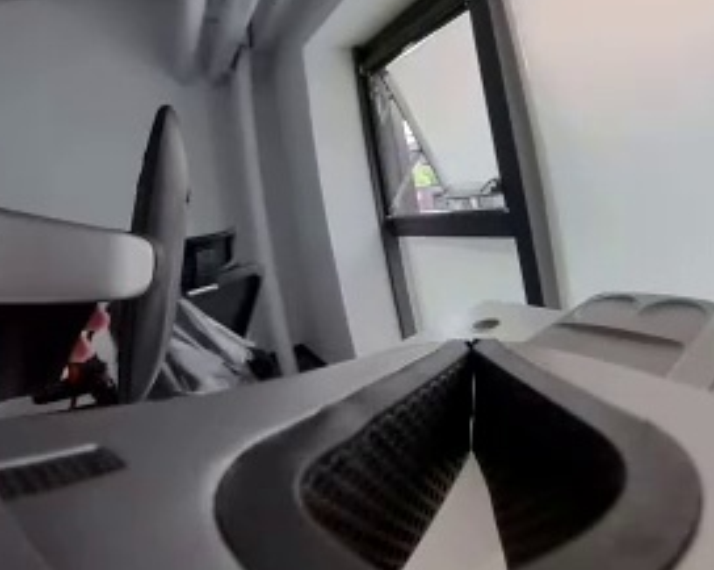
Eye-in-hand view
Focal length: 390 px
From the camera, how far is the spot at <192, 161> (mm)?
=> 2476 mm
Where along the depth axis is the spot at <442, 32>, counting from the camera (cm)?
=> 124.0 cm
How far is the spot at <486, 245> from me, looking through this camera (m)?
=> 1.361 m
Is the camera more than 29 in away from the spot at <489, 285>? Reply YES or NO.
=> YES
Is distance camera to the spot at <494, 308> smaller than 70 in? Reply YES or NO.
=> YES
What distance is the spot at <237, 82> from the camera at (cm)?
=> 209.4 cm
